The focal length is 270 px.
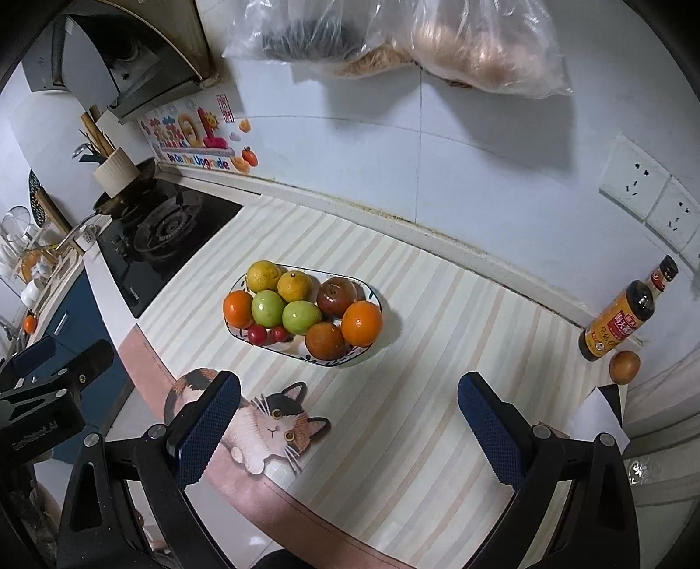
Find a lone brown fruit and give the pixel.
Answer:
[624,367]

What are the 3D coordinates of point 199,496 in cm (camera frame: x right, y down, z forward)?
(-71.3, 95.3, 88.4)

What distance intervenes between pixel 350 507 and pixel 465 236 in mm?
468

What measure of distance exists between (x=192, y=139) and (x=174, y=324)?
61.3cm

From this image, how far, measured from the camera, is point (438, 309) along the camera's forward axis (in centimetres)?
43.7

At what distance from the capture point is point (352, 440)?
1.117 feet

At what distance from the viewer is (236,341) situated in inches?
17.54

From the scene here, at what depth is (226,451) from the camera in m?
0.34

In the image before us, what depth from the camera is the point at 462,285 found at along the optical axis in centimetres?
45.7

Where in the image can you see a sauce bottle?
(621, 324)

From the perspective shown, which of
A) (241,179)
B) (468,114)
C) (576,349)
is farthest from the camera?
(241,179)

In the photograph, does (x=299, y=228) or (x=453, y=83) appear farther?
(x=299, y=228)

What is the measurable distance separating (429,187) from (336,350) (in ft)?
0.97

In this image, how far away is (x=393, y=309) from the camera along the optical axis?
0.45m

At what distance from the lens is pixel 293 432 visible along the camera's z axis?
35.3 centimetres

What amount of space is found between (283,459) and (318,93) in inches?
22.60

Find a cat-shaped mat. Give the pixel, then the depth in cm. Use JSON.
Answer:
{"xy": [267, 427], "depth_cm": 36.0}

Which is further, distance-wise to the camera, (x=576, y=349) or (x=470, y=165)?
(x=576, y=349)

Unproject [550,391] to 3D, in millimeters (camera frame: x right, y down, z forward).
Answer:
(328, 153, 329)

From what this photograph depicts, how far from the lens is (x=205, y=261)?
1.858 feet

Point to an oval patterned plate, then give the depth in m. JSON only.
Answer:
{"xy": [294, 346], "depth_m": 0.415}

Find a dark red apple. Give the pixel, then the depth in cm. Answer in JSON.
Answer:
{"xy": [337, 296], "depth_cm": 39.8}
